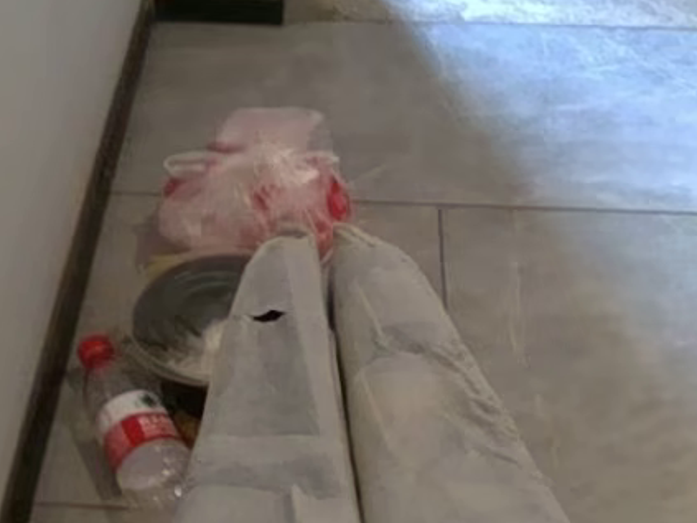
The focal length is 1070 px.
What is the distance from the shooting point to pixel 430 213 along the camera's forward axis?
1.203 metres

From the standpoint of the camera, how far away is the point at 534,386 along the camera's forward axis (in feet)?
3.363

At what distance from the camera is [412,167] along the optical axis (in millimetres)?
1262

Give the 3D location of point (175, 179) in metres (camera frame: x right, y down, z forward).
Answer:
(-0.180, -0.083, 1.107)

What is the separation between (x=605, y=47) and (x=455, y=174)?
34.6cm

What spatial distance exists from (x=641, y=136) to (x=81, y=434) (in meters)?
0.747

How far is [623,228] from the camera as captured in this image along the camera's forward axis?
3.920 feet

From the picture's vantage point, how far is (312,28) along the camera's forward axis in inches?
58.17

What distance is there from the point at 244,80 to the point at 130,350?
551 millimetres

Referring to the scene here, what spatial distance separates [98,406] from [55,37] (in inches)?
13.37

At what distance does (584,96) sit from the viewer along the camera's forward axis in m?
1.379

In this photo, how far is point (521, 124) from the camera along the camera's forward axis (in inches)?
52.30

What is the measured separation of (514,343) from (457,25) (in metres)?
0.582

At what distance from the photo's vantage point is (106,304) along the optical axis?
1086 mm

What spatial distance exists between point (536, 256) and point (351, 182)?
22.4 centimetres

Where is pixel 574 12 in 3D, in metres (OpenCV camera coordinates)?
(0.299, -0.334, 1.527)

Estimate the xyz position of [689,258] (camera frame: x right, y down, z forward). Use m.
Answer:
(0.348, -0.001, 1.167)

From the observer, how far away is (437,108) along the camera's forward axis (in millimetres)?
1347
